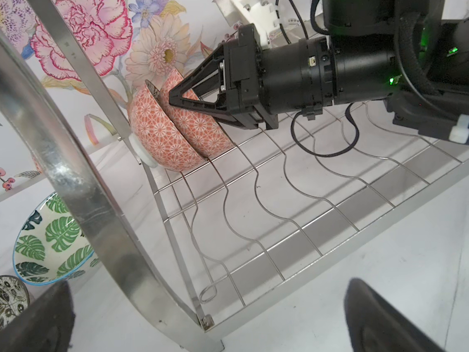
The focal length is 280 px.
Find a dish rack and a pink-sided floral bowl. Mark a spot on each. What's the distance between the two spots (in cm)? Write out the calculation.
Dish rack: pixel (272, 211), depth ≈ 31.5 cm
Pink-sided floral bowl: pixel (165, 143), depth ≈ 28.7 cm
Difference in the image plane ≈ 13.7 cm
Depth difference = 31.5 − 28.7 = 2.8 cm
Straight-line distance = √(difference in the image plane² + depth difference²) = √(13.7² + 2.8²) = 14.0 cm
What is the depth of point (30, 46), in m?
0.42
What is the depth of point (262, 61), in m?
0.23
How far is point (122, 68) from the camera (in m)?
0.48
